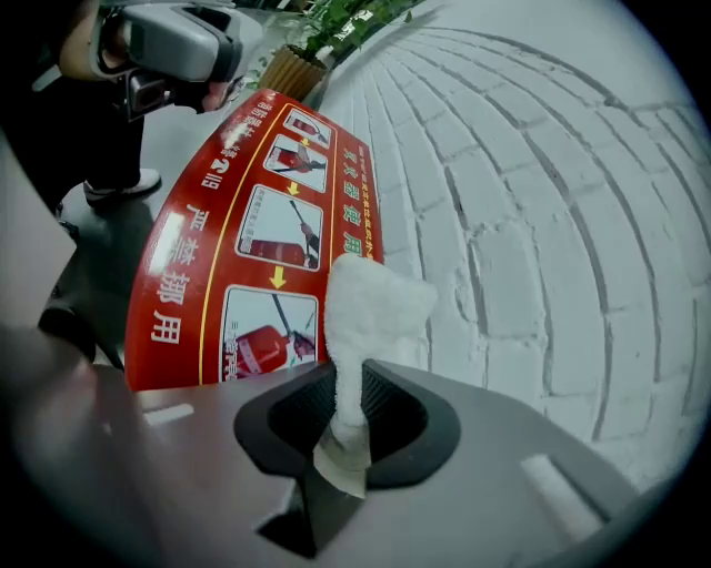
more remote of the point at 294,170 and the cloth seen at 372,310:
point at 294,170
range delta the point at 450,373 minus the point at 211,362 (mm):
88
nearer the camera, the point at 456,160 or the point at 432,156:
point at 456,160
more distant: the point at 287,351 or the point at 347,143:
point at 347,143
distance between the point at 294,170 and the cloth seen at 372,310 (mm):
142
